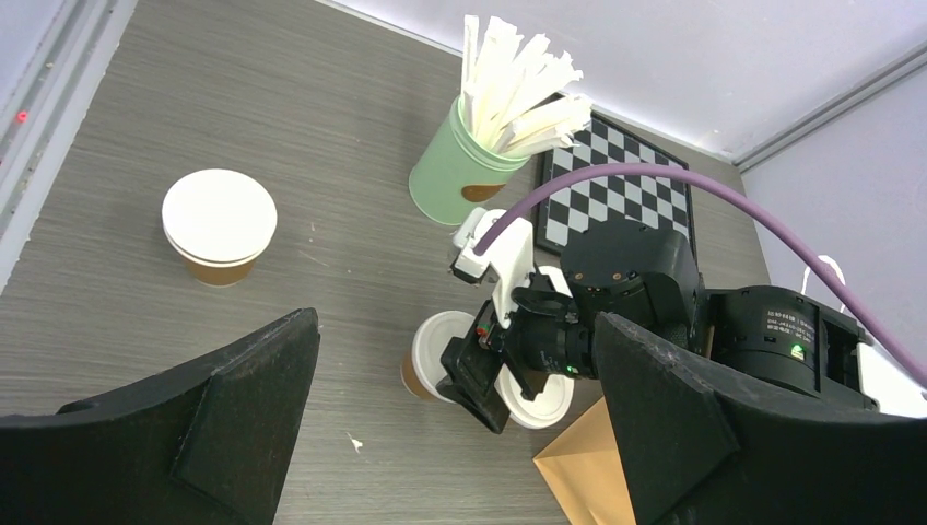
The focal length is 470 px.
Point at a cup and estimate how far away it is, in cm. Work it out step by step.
Pixel: (461, 174)
Opposite edges: (429, 145), (490, 197)
Size in the image = sqrt((490 - 429)**2 + (197 - 145)**2) = 80 px
Actual size ~ 9.5 cm
Depth = focal length * actual size / size in the image = 470 * 9.5 / 80 = 55.8 cm
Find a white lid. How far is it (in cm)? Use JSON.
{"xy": [216, 208], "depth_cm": 40.4}
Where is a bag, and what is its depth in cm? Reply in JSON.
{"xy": [577, 462], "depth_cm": 49.0}
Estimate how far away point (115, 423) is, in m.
0.064
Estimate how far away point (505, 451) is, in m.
0.544
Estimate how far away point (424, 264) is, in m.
0.595
